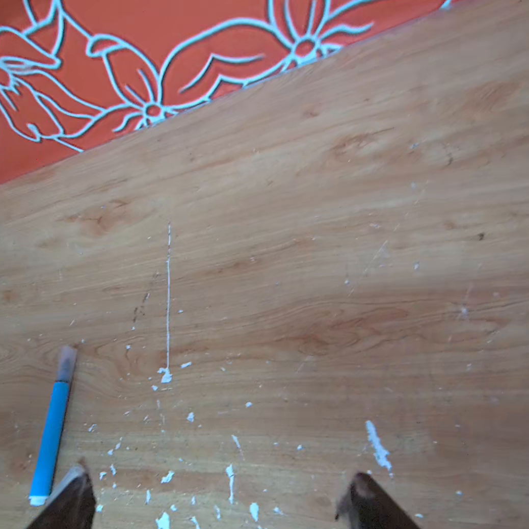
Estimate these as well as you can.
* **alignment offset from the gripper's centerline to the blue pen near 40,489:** Left 15.3 cm and down 18.5 cm.
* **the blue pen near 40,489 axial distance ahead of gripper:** 13.3 cm.
